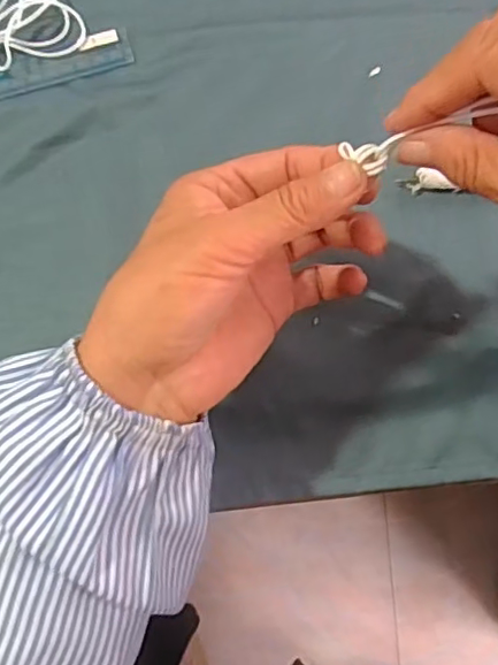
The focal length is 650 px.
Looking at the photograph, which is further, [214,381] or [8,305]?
[8,305]

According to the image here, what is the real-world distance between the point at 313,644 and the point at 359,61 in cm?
66.3

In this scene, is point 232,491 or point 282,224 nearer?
point 282,224

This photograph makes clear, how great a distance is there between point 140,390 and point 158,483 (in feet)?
0.121

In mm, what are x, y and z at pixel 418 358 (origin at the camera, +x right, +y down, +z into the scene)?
(90, 14, 342)

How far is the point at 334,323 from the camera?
345 mm

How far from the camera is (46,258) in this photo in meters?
0.366

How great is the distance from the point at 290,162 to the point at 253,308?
2.54 inches

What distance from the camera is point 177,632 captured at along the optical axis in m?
0.665

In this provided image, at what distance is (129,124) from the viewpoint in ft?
1.270

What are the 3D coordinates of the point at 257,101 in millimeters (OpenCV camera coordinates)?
(5, -135, 387)

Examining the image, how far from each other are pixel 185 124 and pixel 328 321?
0.477 ft

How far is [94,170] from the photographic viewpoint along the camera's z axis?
379 mm

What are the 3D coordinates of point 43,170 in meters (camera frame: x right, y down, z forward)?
(-0.118, -0.092, 0.384)

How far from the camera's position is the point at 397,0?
399mm

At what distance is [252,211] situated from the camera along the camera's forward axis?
243mm

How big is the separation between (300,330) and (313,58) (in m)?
0.168

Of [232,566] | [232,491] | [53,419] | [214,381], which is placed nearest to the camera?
[53,419]

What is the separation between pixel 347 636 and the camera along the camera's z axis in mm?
772

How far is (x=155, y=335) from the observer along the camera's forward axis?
9.43 inches

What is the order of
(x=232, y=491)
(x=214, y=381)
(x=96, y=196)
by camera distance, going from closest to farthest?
(x=214, y=381) < (x=232, y=491) < (x=96, y=196)

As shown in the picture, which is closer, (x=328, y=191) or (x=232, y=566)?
(x=328, y=191)

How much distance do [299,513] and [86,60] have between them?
584mm
